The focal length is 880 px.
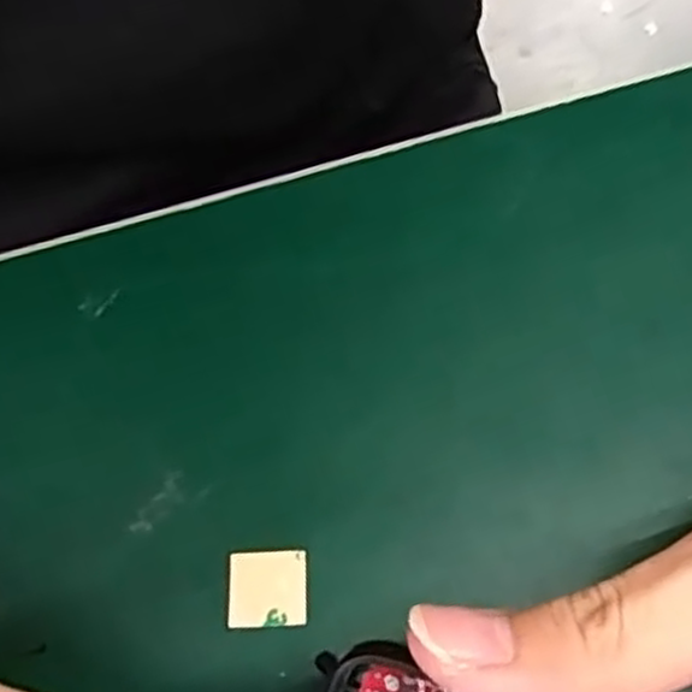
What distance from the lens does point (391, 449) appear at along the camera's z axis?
19.0cm

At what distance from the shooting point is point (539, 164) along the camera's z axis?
0.227m

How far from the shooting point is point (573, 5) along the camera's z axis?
1264 millimetres

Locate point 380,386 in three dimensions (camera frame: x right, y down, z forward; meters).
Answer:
(0.008, 0.010, 0.199)

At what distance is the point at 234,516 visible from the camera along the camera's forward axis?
7.35 inches

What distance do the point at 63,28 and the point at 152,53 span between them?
0.032 m

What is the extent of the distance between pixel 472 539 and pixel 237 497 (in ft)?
0.166

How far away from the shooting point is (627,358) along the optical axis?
201 mm

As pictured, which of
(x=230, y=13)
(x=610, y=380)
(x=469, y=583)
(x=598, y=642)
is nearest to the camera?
(x=598, y=642)

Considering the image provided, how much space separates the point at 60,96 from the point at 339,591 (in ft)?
0.864

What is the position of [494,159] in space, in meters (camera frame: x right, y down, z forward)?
(0.039, -0.047, 0.227)

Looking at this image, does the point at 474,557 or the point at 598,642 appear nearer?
the point at 598,642

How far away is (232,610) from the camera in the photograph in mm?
176

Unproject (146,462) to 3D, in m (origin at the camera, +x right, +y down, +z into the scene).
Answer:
(-0.042, 0.026, 0.194)

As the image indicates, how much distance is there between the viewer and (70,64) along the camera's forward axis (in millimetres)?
356

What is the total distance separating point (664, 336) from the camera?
0.203 m

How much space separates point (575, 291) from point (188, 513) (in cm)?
10.3

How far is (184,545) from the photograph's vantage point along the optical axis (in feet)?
0.605

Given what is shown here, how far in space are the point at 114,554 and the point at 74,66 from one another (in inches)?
9.22

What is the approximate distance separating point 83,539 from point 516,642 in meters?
0.097

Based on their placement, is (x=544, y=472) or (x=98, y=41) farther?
(x=98, y=41)

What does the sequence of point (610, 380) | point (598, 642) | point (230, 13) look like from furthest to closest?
point (230, 13), point (610, 380), point (598, 642)

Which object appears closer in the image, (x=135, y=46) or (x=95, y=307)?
(x=95, y=307)
